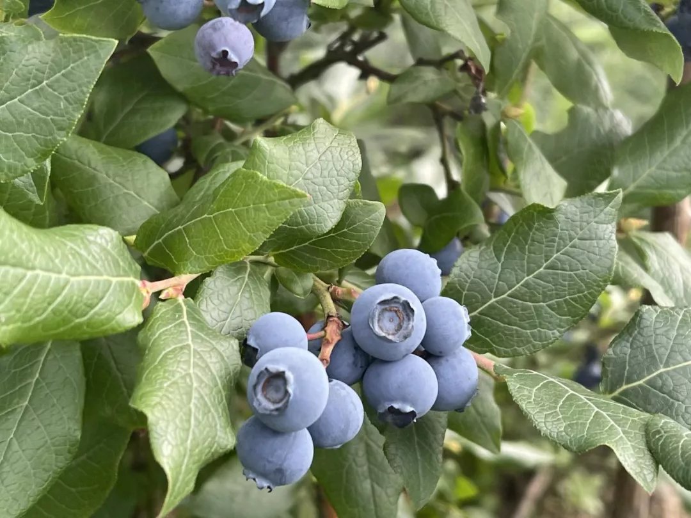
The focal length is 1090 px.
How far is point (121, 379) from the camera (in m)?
0.255
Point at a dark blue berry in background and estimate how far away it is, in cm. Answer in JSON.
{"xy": [160, 146], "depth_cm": 30.1}
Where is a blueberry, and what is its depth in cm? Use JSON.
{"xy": [288, 389], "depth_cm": 20.0}
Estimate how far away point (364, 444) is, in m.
0.273
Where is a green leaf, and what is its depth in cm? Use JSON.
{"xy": [537, 274], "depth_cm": 24.6}
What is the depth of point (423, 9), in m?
0.252
